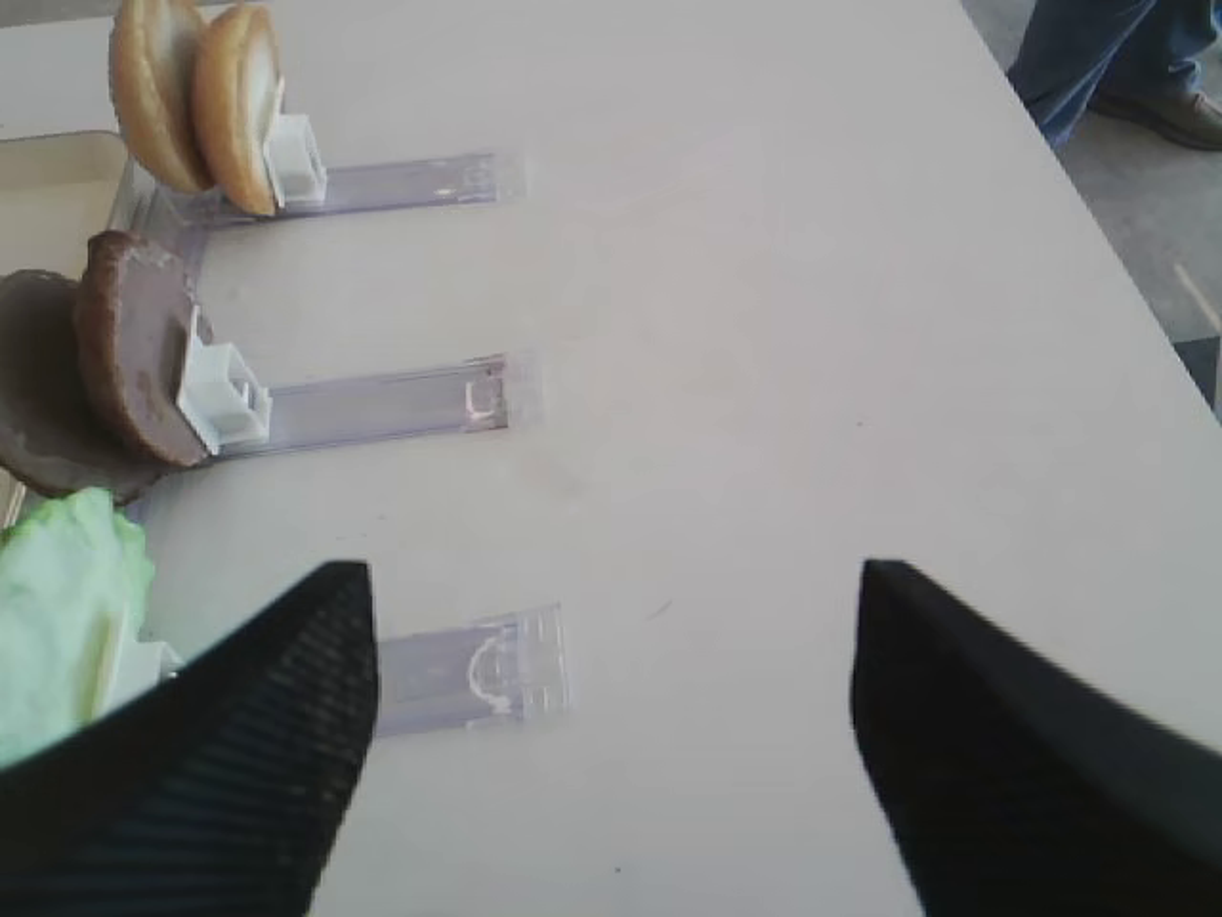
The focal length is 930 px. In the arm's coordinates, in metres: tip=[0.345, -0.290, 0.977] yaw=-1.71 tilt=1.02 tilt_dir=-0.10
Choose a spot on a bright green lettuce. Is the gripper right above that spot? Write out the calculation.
Bright green lettuce: pixel (73, 562)
Where the gripper would land: (651, 910)
Error right in the image ≈ -0.162 m
Error up in the image ≈ 0.076 m
Image right, in the arm's axes = (cos(yaw), sin(yaw)) = (cos(-1.71), sin(-1.71)) = (-0.139, -0.990)
Image up, in the arm's axes = (-sin(yaw), cos(yaw)) = (0.990, -0.139)
Move = error right × image right + error up × image up = -0.162 × (-0.139, -0.990) + 0.076 × (0.990, -0.139) = (0.098, 0.150) m
Goal = tip + move = (0.345, -0.290) + (0.098, 0.150) = (0.443, -0.140) m
Length of the move = √(0.098² + 0.150²) = 0.179 m
Lined up (within 0.02 m)? 0.179 ≥ 0.02, so no
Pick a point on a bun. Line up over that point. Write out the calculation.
Bun: pixel (239, 62)
Where the gripper would land: (651, 910)
Error right in the image ≈ -0.174 m
Error up in the image ≈ 0.326 m
Image right, in the arm's axes = (cos(yaw), sin(yaw)) = (cos(-1.71), sin(-1.71)) = (-0.139, -0.990)
Image up, in the arm's axes = (-sin(yaw), cos(yaw)) = (0.990, -0.139)
Move = error right × image right + error up × image up = -0.174 × (-0.139, -0.990) + 0.326 × (0.990, -0.139) = (0.347, 0.127) m
Goal = tip + move = (0.345, -0.290) + (0.347, 0.127) = (0.692, -0.163) m
Length of the move = √(0.347² + 0.127²) = 0.370 m
Lined up to begin with (within 0.02 m)? 0.370 ≥ 0.02, so no
